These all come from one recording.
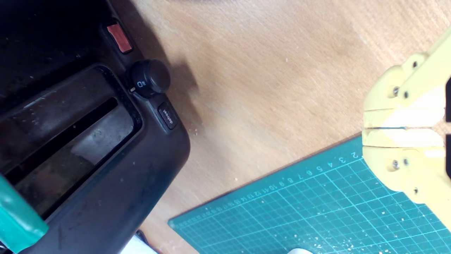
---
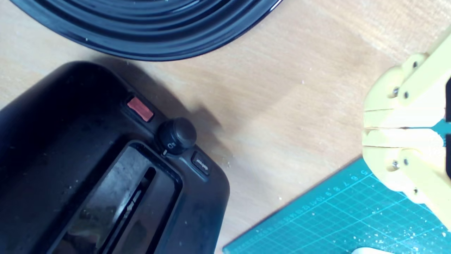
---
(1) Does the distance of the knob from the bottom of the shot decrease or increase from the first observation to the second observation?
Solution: decrease
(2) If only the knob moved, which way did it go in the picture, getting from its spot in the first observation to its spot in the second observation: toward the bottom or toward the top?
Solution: toward the bottom
